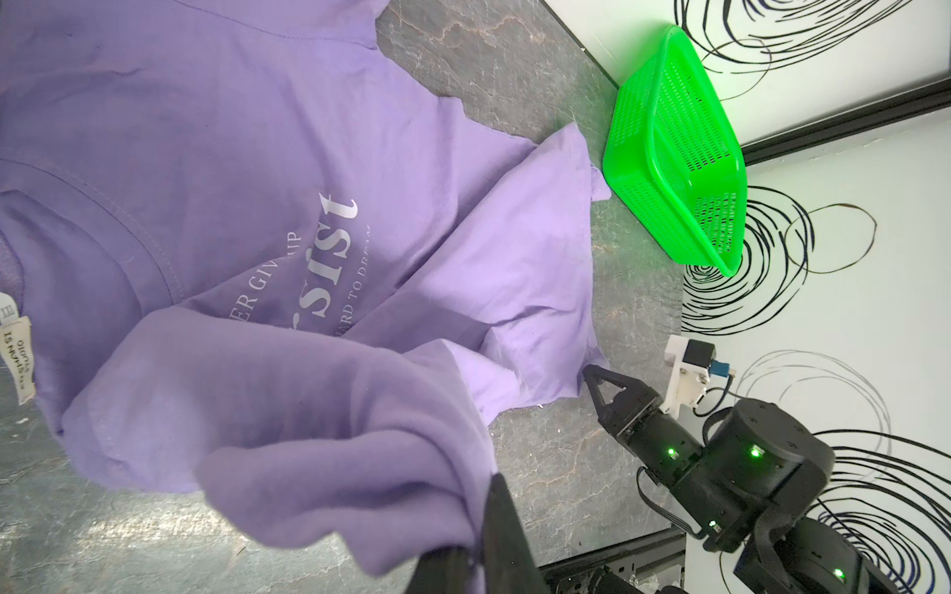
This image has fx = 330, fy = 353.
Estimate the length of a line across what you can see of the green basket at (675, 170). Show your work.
Physical span ≈ 36.0 cm
Opposite edges: (632, 76), (727, 276)
Span in the image = √((727 - 632)² + (276 - 76)²) = 221 px
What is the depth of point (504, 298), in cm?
39.2
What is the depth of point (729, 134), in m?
0.633
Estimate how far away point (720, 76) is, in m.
0.581
